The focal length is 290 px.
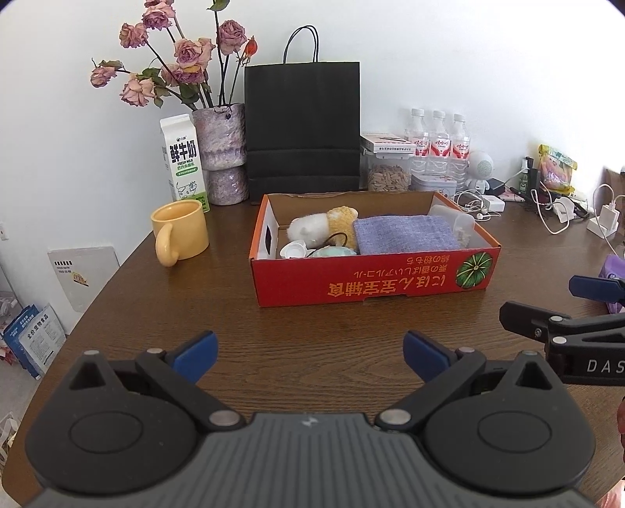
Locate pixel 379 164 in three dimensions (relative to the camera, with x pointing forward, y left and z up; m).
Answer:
(0.627, -0.157, 0.221)

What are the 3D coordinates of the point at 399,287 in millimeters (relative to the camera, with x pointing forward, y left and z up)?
(354, -112, -32)

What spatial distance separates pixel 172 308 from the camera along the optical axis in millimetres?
362

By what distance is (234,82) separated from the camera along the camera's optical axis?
1.971 feet

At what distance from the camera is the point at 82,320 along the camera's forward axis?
331mm

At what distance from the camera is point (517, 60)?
0.54m

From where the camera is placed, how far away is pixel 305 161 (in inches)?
24.76

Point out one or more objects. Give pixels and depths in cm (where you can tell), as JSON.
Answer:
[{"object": "folded purple cloth", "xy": [404, 233], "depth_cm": 39.0}, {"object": "yellow mug", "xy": [179, 233], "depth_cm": 44.0}, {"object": "black paper bag", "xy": [302, 125], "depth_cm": 58.9}, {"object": "milk carton", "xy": [183, 162], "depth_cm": 56.7}, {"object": "clear plastic container", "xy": [455, 225]}, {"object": "red cardboard box", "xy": [371, 279], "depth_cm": 34.4}]

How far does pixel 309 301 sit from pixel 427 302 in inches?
6.04

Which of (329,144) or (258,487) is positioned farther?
(329,144)

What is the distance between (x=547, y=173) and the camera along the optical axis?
67.4cm

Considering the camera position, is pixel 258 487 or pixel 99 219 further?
pixel 99 219

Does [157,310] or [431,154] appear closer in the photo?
[157,310]

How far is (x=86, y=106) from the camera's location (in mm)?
608

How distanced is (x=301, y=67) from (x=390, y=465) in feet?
2.18

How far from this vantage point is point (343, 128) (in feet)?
1.92

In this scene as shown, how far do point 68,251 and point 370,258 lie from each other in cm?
116.3

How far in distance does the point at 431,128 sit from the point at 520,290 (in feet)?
1.60
